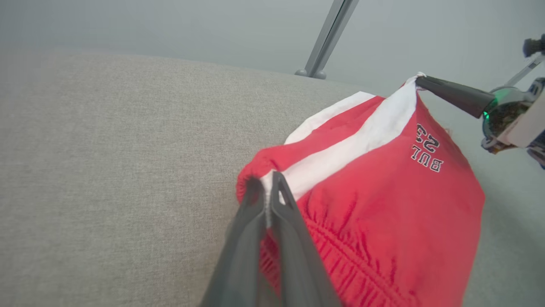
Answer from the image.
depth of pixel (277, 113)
Estimated at 245 mm.
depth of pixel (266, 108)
Estimated at 246 mm.
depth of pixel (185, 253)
Estimated at 129 mm.
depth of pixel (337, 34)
Estimated at 591 mm.
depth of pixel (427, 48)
Estimated at 683 mm.
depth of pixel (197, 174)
Estimated at 165 mm.
